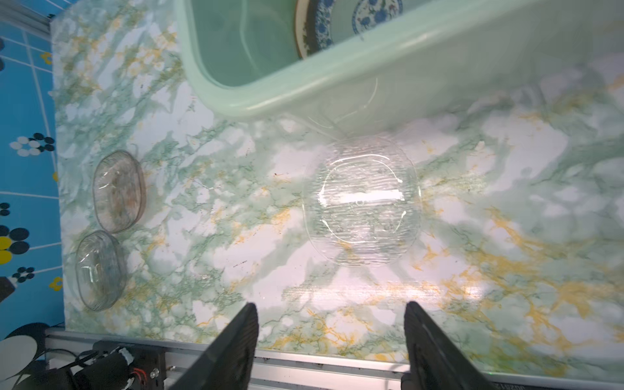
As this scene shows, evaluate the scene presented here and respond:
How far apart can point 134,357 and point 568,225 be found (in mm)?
677

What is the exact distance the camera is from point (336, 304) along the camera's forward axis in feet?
0.943

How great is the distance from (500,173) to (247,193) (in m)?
0.326

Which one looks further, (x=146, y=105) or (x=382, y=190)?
(x=146, y=105)

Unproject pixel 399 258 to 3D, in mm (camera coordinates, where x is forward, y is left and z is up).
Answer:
(263, -84, -78)

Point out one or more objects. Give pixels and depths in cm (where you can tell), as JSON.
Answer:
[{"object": "clear glass plate", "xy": [361, 199]}, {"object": "blue-patterned plate", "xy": [354, 20], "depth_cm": 23.5}]

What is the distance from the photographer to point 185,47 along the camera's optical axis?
0.396ft

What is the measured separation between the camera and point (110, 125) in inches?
17.95

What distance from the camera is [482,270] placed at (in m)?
0.235

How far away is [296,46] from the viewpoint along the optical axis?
0.239 m

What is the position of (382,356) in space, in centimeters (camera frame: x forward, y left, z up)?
(26.8, -6.4, -19.2)

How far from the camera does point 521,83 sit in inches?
8.78

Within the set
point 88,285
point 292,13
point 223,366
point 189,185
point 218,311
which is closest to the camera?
point 223,366

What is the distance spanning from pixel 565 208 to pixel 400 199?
154 mm

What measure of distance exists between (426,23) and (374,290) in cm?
26.0

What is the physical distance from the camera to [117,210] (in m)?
0.440

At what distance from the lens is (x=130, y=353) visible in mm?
407

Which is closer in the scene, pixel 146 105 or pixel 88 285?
pixel 146 105
